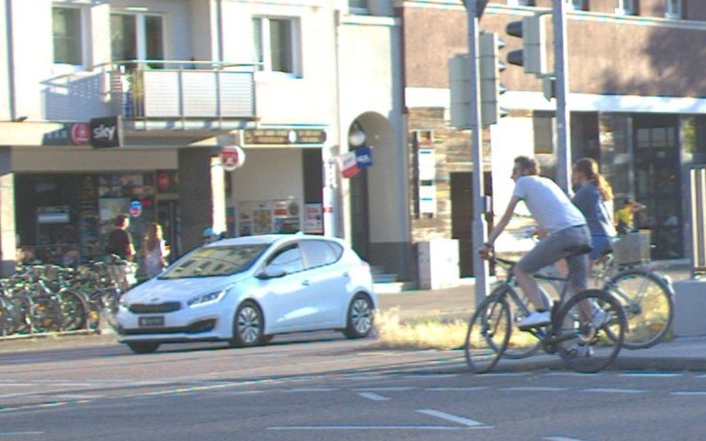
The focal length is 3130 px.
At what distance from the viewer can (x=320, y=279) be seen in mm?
40735

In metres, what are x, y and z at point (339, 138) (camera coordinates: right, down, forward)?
(-0.28, -1.68, 64.98)

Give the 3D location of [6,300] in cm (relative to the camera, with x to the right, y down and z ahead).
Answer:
(-527, 121, 4800)

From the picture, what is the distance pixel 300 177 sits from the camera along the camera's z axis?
65.9m

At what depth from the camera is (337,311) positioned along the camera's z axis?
41.1m

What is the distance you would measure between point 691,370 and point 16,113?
32.1 meters

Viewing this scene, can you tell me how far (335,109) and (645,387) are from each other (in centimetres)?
4126

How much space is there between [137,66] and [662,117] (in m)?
23.9

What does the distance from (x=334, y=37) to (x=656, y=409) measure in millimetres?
43798

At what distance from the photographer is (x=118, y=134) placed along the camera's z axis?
58123 millimetres

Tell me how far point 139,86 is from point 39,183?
10.5 ft

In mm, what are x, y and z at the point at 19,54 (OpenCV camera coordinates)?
(-5942, -2955, 56207)

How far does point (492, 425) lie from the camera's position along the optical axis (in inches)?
790

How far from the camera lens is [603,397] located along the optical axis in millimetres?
22301

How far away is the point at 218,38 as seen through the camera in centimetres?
6186

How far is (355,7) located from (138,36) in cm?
725

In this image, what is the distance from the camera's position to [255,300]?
3955 centimetres

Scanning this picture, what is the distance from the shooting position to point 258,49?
204 feet
